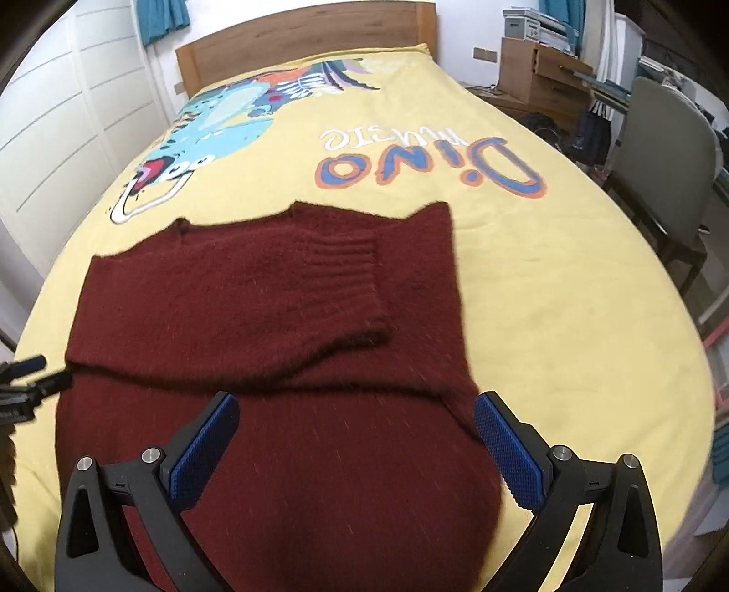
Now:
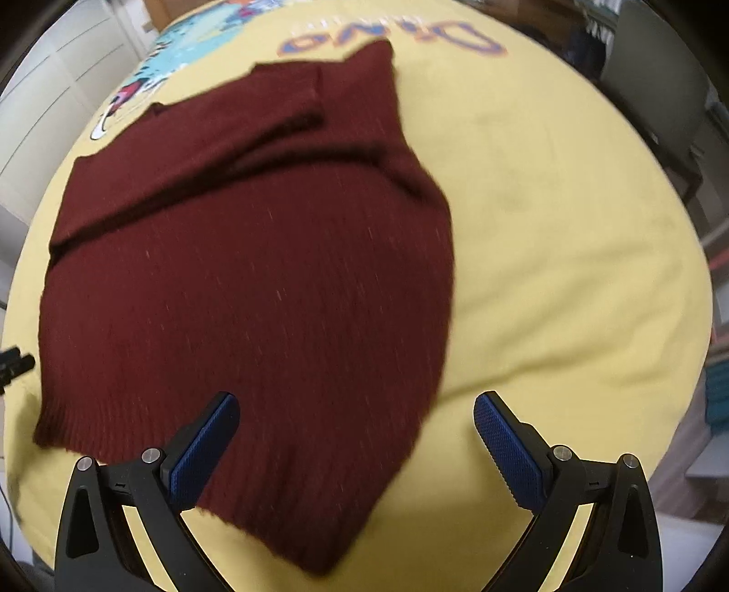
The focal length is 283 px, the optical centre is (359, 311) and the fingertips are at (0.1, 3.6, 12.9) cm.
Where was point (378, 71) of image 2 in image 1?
[440, 254]
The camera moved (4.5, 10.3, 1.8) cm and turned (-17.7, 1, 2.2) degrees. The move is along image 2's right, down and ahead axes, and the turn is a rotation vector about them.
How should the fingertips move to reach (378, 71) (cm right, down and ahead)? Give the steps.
Match in image 1: (440, 254)
Lens distortion: too large to triangulate
Estimated depth ≈ 18.8 cm
Right of the camera ≈ 1.8 cm
Down from the camera ≈ -22.0 cm
Offset = (right, down, depth) - fingertips = (1.8, -22.0, 18.8) - (0.1, 3.6, 12.9) = (1.7, -25.6, 5.9) cm
If I closed now, would that point be between the fingertips? no
